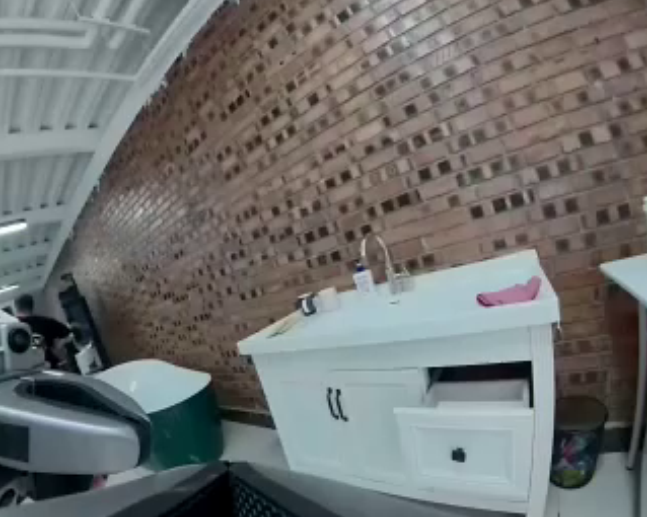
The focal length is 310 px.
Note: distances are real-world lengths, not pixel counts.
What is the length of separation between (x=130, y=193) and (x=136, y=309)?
1147 millimetres

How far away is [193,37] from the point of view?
1.868m

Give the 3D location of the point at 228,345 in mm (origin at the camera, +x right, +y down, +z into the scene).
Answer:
(-673, 623, 2062)

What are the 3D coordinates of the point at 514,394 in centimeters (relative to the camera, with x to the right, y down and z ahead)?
(51.9, 32.9, 73.7)

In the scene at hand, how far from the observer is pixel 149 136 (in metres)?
2.199

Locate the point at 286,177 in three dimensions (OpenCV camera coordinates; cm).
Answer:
(-18.7, -44.2, 167.2)

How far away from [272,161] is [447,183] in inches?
35.61

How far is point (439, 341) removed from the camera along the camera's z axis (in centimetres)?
82.7

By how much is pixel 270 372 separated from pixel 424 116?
125.4 cm

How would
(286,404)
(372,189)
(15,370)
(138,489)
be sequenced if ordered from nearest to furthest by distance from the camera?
(138,489), (15,370), (286,404), (372,189)

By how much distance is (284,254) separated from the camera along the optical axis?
1.745 meters

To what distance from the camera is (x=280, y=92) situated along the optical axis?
1.614 meters

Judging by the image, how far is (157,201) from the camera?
2240 millimetres

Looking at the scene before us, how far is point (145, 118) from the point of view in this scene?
220.1 cm

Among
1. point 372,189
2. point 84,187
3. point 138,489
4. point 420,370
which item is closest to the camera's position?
point 138,489

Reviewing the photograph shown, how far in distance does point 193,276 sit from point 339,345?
1566mm

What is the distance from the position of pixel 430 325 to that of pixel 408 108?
984mm

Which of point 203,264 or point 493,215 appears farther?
point 203,264

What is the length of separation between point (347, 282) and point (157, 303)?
181.7 centimetres

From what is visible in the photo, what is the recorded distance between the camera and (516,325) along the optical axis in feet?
2.330

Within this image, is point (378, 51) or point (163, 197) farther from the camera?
point (163, 197)

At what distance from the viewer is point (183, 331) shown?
7.532ft

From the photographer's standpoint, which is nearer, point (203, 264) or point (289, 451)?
point (289, 451)
